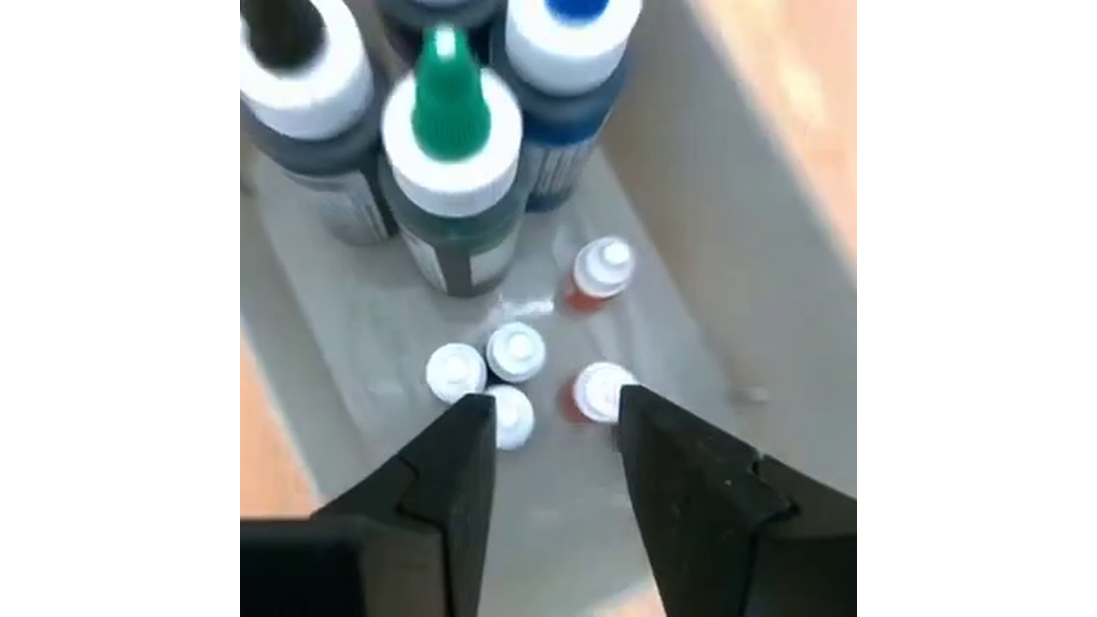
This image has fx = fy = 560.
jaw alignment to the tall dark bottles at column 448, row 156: left: 2.1cm, up: 4.6cm
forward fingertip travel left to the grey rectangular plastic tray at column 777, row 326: 5.1cm
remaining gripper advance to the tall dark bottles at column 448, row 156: 1.1cm
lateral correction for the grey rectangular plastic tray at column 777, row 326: right: 6.7cm
